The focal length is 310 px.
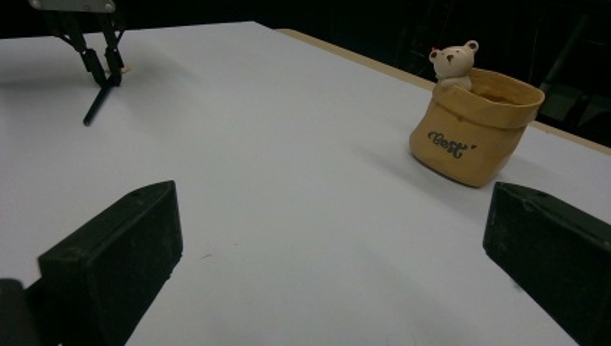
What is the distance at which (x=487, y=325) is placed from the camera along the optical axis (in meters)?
0.168

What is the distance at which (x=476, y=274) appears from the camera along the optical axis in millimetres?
194

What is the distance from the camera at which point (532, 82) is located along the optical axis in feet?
4.770

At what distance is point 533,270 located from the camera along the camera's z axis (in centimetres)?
7.6

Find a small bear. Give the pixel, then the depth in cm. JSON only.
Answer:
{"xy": [453, 61], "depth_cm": 23.2}

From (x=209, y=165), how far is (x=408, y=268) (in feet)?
0.567

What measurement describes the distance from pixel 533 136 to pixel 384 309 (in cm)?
30.1

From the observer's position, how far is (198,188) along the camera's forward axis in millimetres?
238

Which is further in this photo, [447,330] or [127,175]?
[127,175]

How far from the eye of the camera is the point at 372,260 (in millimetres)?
197

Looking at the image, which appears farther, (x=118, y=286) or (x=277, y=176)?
(x=277, y=176)

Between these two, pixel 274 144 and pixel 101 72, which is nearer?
pixel 274 144

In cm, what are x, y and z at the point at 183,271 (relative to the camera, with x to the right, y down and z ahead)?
(-7.0, 5.7, 17.9)

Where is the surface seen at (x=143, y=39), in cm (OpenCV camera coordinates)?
(-27.1, -22.2, 52.1)

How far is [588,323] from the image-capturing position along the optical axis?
0.208 feet

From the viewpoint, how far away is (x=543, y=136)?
1.145 feet

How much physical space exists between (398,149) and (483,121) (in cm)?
8.9

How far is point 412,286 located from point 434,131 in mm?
135
